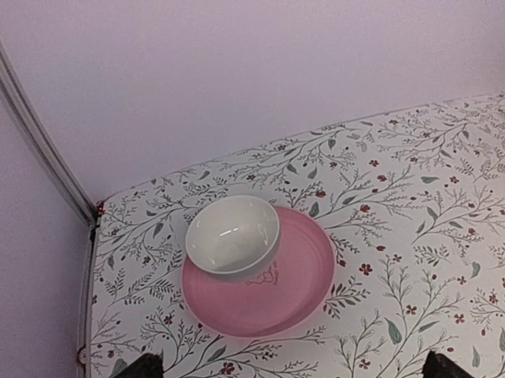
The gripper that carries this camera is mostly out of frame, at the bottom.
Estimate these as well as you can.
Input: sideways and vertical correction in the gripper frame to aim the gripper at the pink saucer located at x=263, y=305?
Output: left 3.6 cm, then down 16.9 cm
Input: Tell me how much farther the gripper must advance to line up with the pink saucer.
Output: 22.5 cm
